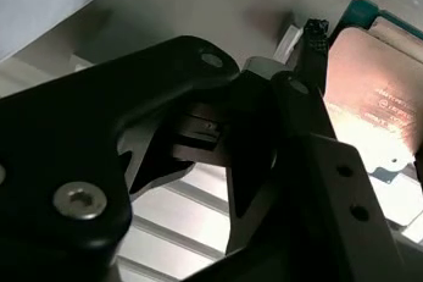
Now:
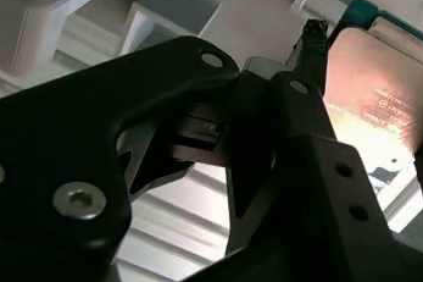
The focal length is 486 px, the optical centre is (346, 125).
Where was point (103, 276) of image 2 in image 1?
on the gripper
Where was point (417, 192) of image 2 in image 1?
out of view
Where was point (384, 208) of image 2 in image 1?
hidden
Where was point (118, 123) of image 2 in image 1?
on the gripper
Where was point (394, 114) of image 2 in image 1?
moved
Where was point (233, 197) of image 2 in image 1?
on the gripper
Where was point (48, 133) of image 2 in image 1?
on the gripper
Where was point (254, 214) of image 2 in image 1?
on the gripper
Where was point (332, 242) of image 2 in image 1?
on the gripper
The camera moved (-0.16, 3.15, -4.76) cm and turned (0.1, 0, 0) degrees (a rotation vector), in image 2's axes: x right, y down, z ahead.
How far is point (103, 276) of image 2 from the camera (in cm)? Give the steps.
In image 1: it moves with the camera, so can't triangulate
Depth ≈ 6.5 cm
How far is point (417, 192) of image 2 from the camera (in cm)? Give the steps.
In image 1: out of view, so can't triangulate
Depth ≈ 34.2 cm
